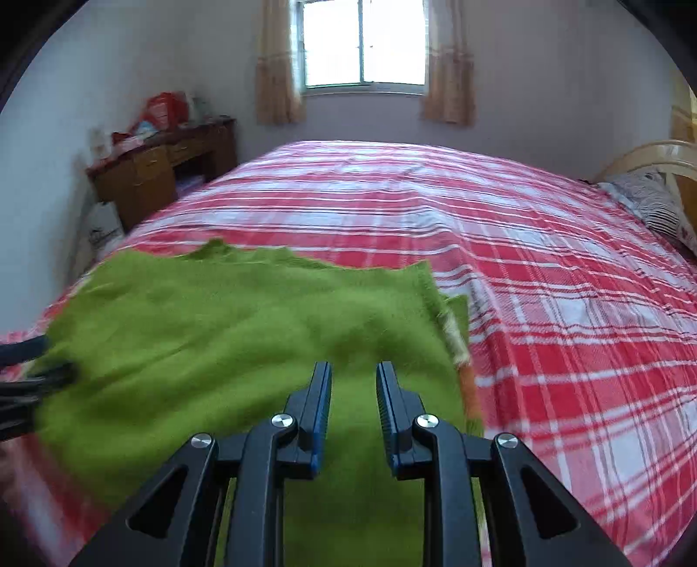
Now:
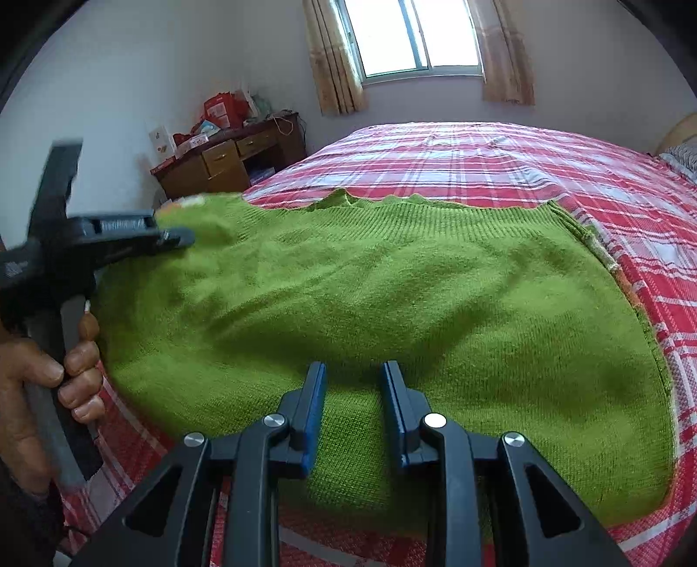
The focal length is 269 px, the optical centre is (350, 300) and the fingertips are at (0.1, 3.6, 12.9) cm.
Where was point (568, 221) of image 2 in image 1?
[428, 293]
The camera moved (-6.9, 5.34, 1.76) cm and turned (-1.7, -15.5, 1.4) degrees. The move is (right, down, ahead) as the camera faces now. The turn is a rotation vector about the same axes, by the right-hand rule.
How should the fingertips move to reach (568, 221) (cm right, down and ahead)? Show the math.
In image 1: (428, 293)
Lens distortion: too large to triangulate
Depth ≈ 16.6 cm
Right of the camera ≈ 18.6 cm
Down from the camera ≈ -6.7 cm
From the fingertips = (right, down, depth) - fingertips = (18.6, -6.7, 16.6) - (0.1, 3.6, 12.9) = (18.5, -10.3, 3.7) cm
If I closed now, would that point be between the fingertips? no
